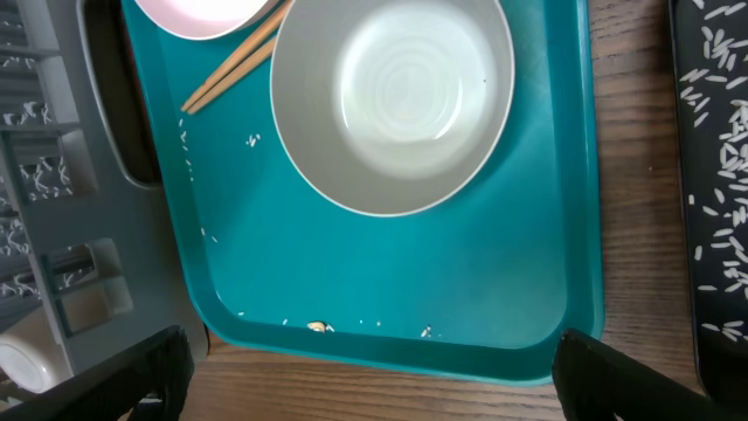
In the pointing direction, the distance still to close between the jaws and the bowl near (x=393, y=69) is 0.151 metres.
Aiming the tool tip at the bowl near (x=393, y=69) without moving forward requires 0.012 metres right and 0.054 metres up.
Measured from the fingertips, the teal tray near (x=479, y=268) is 0.136 metres away.
